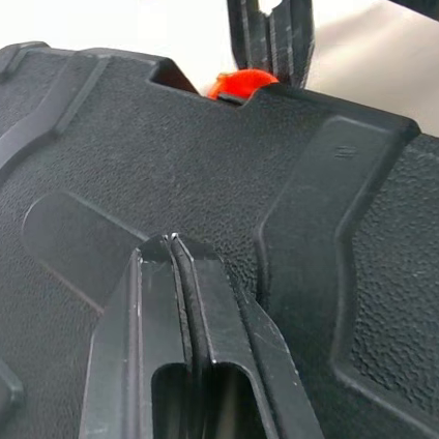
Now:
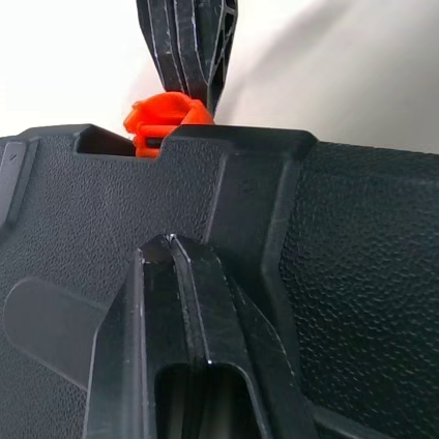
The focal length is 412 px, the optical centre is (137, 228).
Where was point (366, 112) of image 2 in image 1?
hidden
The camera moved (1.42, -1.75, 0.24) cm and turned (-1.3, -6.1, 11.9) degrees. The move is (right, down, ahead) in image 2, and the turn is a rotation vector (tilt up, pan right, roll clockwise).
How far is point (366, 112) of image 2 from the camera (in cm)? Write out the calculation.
Match in image 1: hidden, so can't triangulate
Estimated depth ~ 13.2 cm
